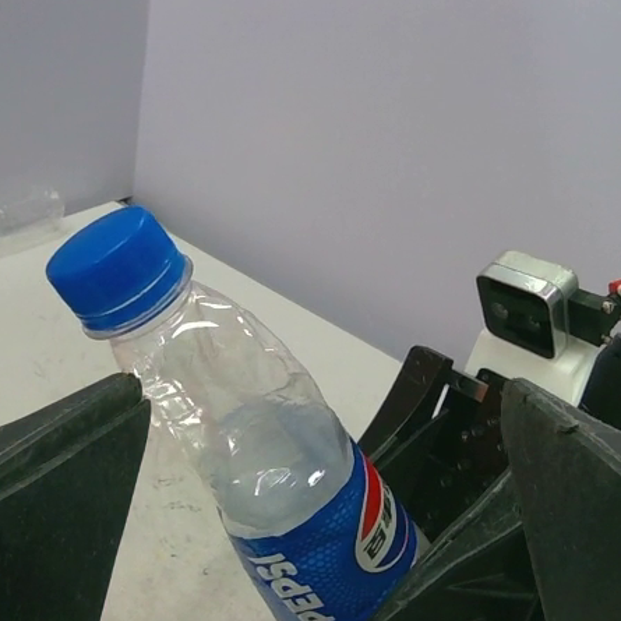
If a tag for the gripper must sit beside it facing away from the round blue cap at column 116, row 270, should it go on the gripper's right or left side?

right

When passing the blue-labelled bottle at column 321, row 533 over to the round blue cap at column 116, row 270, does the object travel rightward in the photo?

no

